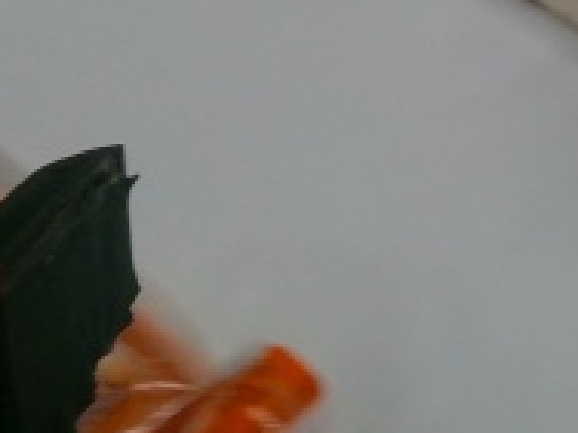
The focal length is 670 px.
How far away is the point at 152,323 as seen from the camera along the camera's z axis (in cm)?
22.3

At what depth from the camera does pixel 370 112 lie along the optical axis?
1.063 feet

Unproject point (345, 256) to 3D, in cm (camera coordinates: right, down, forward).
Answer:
(2.2, 1.5, 26.1)

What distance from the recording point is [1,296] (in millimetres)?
62

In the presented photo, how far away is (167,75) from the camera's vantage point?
1.040 ft

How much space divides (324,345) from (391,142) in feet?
0.384

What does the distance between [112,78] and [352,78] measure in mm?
119

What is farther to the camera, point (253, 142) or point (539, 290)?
point (253, 142)

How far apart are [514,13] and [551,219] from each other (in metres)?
0.185

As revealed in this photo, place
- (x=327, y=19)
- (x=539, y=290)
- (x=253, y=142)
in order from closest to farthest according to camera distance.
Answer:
(x=539, y=290), (x=253, y=142), (x=327, y=19)

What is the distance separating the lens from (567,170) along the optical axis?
12.58 inches

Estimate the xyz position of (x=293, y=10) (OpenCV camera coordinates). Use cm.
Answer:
(0.3, -11.8, 37.6)

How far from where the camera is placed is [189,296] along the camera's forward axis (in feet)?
0.776

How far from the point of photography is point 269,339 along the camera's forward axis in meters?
0.230

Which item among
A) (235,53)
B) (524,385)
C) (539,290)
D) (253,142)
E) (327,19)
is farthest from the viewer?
(327,19)

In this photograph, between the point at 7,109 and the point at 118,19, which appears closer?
the point at 7,109

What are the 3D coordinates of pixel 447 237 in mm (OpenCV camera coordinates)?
(66, 9, 276)

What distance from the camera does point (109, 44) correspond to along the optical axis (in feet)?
1.067

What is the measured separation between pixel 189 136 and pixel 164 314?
0.300ft

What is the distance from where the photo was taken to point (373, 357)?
0.761 ft

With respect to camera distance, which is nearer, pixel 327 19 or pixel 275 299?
pixel 275 299

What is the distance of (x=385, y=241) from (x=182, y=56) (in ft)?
0.465

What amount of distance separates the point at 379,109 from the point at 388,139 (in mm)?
23
